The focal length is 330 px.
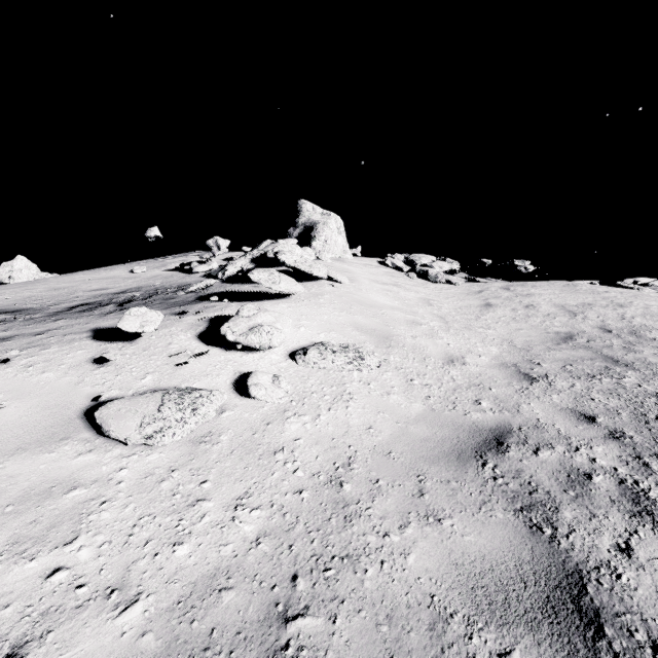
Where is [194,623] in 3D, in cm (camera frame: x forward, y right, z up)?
(170, -69, -152)

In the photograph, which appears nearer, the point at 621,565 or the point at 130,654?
the point at 130,654

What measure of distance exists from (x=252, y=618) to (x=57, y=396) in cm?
321

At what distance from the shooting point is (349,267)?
40.2ft

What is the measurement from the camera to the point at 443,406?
4.12m

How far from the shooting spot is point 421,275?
13891 millimetres

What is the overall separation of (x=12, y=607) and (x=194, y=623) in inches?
38.7

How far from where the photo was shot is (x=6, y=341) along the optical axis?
4953mm

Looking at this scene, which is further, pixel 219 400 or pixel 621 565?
pixel 219 400

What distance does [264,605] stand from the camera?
1.77 metres

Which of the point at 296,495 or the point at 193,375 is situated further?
the point at 193,375

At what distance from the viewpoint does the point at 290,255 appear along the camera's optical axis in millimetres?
7676

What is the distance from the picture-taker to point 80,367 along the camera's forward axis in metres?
4.03

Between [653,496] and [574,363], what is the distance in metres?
3.79

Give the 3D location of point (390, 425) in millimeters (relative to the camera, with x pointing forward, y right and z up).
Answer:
(3602, 670, -1052)

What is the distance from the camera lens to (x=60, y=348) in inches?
177

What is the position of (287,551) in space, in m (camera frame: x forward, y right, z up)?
(2.10, -0.27, -1.42)

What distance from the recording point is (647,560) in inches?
77.2

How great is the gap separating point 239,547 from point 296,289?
4896mm

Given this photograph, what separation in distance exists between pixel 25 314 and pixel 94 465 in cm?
604

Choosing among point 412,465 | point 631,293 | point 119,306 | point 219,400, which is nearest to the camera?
point 412,465

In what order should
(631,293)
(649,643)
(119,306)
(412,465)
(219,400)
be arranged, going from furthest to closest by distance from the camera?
(631,293)
(119,306)
(219,400)
(412,465)
(649,643)

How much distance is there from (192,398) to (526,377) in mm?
4770
